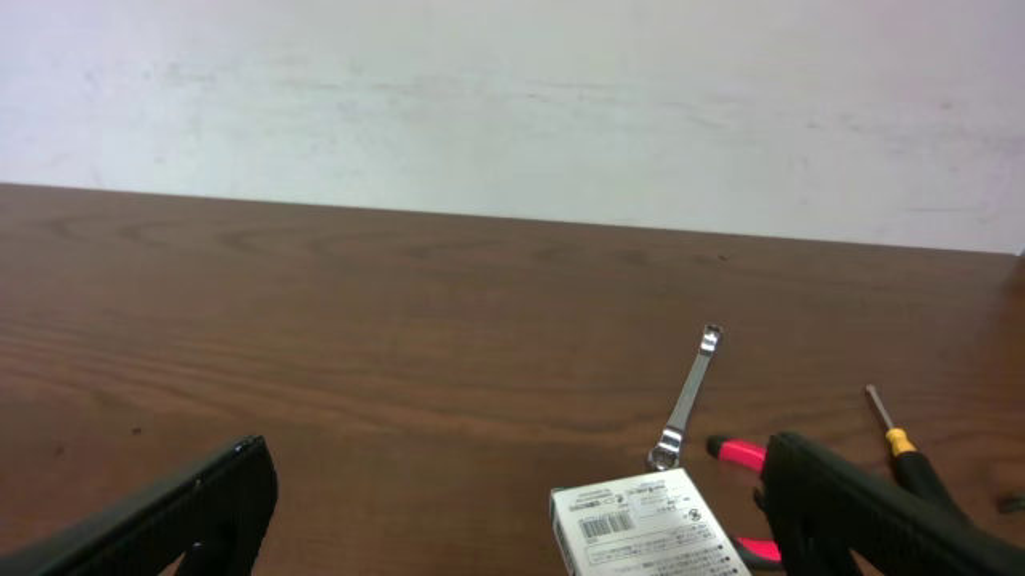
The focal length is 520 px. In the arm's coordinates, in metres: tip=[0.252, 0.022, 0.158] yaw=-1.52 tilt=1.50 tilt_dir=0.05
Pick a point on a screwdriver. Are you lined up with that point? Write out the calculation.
Screwdriver: pixel (916, 477)
Spot straight below the gripper: below the picture
Gap right in the picture ≈ 0.239 m
Gap up in the picture ≈ 0.144 m
Picture right, in the arm's axes = (cos(yaw), sin(yaw)) = (cos(-1.52), sin(-1.52)) = (0.051, -0.999)
Picture up, in the arm's axes = (-sin(yaw), cos(yaw)) = (0.999, 0.051)
Move = gap right * picture right + gap up * picture up = 0.239 * (0.051, -0.999) + 0.144 * (0.999, 0.051) = (0.156, -0.231) m
Target = tip + move = (0.252, 0.022) + (0.156, -0.231) = (0.408, -0.209) m
Distance to move = sqrt(0.156^2 + (-0.231)^2) = 0.279 m
Lined up (within 0.02 m)? 0.279 >= 0.02, so no
